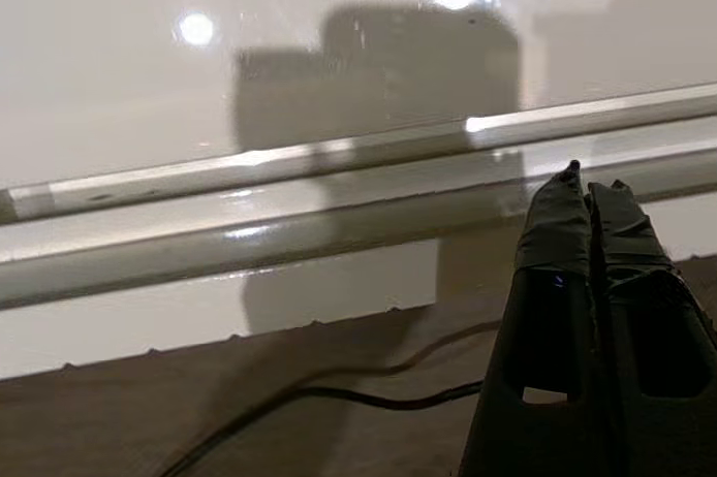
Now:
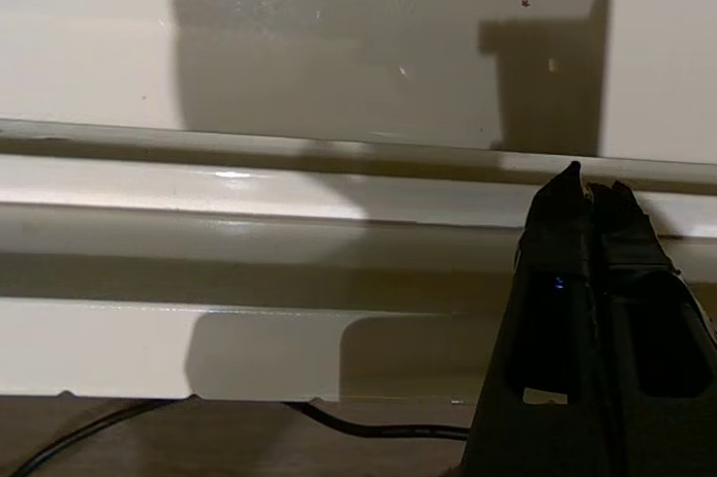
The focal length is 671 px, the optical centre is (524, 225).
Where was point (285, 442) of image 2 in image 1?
[355, 438]
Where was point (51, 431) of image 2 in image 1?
[150, 475]
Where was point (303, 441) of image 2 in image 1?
[370, 433]
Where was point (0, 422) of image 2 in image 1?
out of view
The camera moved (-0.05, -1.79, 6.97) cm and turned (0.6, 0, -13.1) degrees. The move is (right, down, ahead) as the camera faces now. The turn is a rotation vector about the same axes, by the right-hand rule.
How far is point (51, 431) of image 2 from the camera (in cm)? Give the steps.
In image 1: (150, 475)
Lens distortion: too large to triangulate
Depth ≈ 57.4 cm
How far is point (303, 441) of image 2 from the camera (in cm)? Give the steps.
In image 1: (370, 433)
Lens distortion: small
With the camera's turn undone = (370, 433) rotated by (-0.6, 0, 13.1) degrees = (325, 400)
Parallax in y = 400 − 441 = -41 px
Pixels from centre = 400 − 225 = 175 px
Depth = (focal length × move down − pixels from centre × move ahead) ÷ parallax = (671 × (-1.79) − 175 × 6.97) ÷ (-41) = (-1201.09 − 1219.75) ÷ (-41) = -2420.84 ÷ (-41) = 59.0 cm
